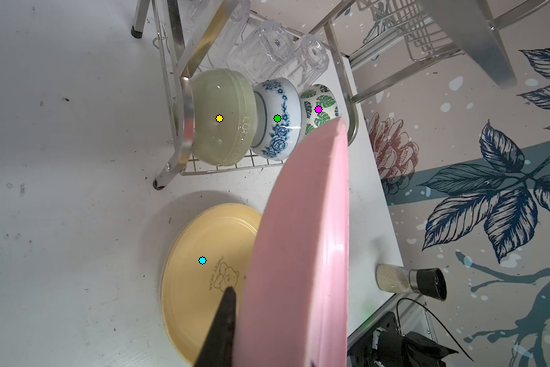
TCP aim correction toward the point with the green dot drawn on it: Right: 3.9 centimeters, then up: 0.9 centimeters
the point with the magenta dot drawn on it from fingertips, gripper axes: Right: 10.9 centimeters, then up: 0.8 centimeters, then forward: 29.0 centimeters
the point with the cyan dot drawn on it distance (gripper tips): 24.0 centimeters
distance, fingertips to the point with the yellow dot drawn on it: 17.6 centimeters
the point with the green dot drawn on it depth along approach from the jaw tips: 22.9 centimeters
